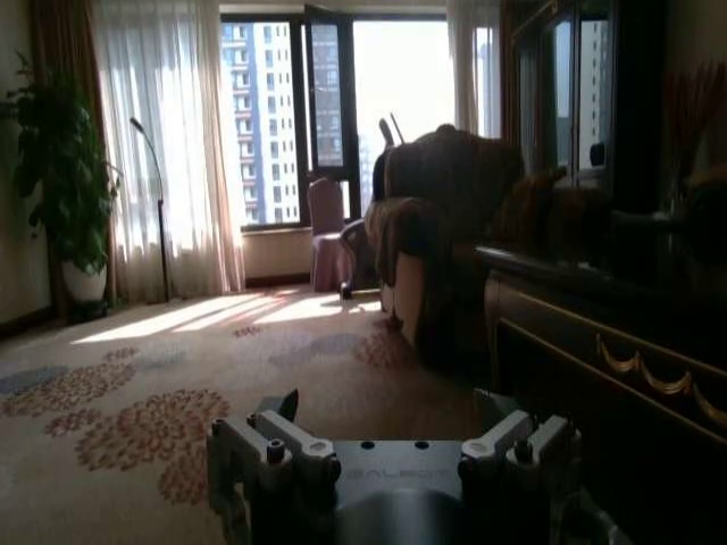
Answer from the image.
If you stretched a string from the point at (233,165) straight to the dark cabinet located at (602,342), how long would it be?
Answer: roughly 3.95 metres
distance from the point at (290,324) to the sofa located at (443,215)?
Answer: roughly 1.46 metres
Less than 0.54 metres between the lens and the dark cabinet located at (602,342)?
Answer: no
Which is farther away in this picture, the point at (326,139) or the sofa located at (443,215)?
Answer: the point at (326,139)
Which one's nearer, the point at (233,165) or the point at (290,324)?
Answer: the point at (290,324)
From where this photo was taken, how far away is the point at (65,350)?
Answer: roughly 2.60 metres
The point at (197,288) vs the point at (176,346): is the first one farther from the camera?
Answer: yes
